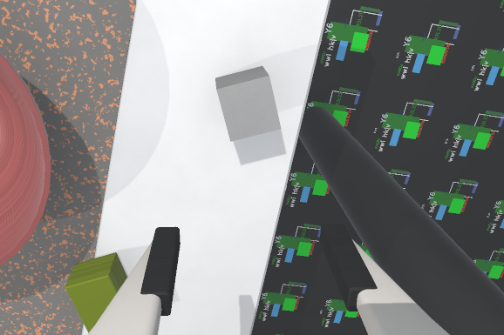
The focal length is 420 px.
Check the distance from my fingertips to the point at <199, 288>. Give it in centimeters. Roughly is fine. Just the number.
=> 19
Along the approach axis only, how far from the fingertips to the block seen at <248, 103>? Give it in centimeters. Roughly is fine. Just the number.
=> 10
how much sideways and how much vertical for the gripper to target the block seen at <95, 286>
Give it in centimeters. Roughly is fine.
=> left by 9 / down by 11
Tell me whether the jaws would still fall short of the point at <439, 305> once pushed 8 cm along their axis. (Y/N)
=> Y
Estimate the left/right move needed to align the gripper with the point at <188, 92>. Give it in centimeters. Roughly is fine.
=> left by 3
How should I move — left/right, up/down — so the gripper aims at the point at <439, 305>? Give it in centimeters. Roughly is fine.
=> right by 19 / down by 20
